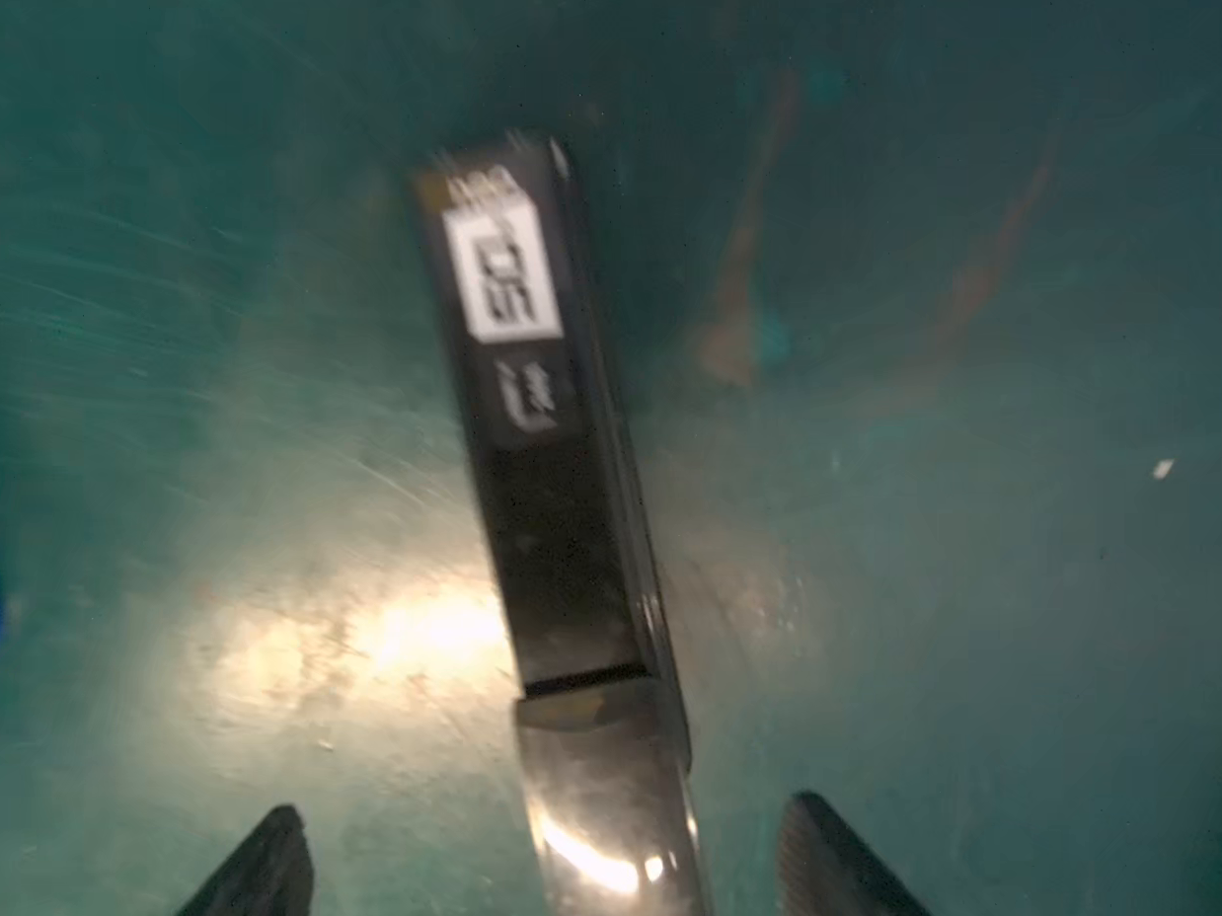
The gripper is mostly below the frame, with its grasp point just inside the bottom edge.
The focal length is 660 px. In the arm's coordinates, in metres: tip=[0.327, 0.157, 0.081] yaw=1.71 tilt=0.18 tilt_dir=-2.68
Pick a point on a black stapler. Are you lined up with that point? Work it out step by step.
Black stapler: pixel (564, 487)
Where the gripper would land: (530, 761)
Error right in the image ≈ 0.005 m
Error up in the image ≈ 0.040 m
Image right, in the arm's axes = (cos(yaw), sin(yaw)) = (cos(1.71), sin(1.71)) = (-0.139, 0.990)
Image up, in the arm's axes = (-sin(yaw), cos(yaw)) = (-0.990, -0.139)
Move = error right × image right + error up × image up = 0.005 × (-0.139, 0.990) + 0.040 × (-0.990, -0.139) = (-0.040, -0.001) m
Goal = tip + move = (0.327, 0.157) + (-0.040, -0.001) = (0.287, 0.156) m
Distance to move = √((-0.040)² + (-0.001)²) = 0.040 m
Lined up (within 0.02 m)? 0.040 ≥ 0.02, so no
